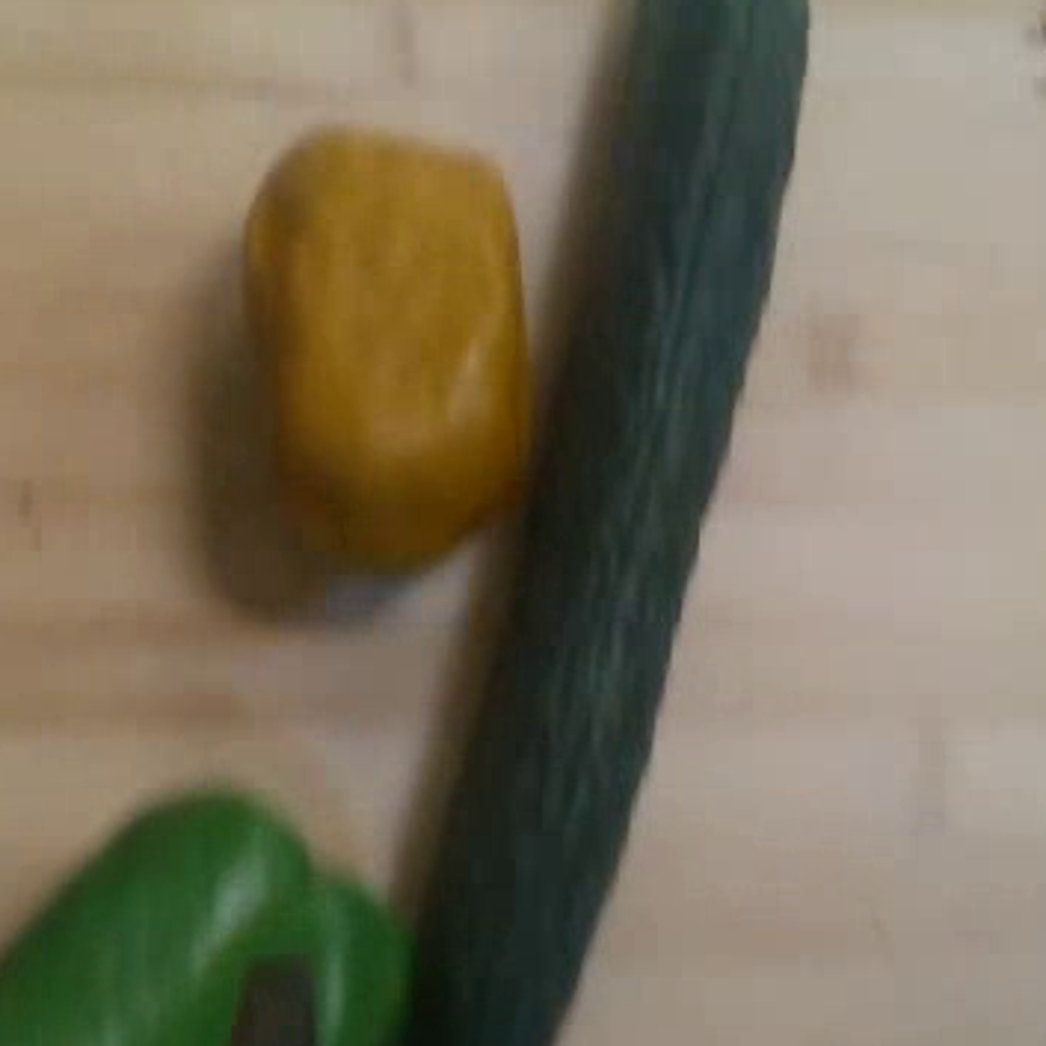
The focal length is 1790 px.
The rounded yellow-orange fruit is roughly 53 millimeters across.
The physical length of the rounded yellow-orange fruit comes to roughly 88 millimeters.
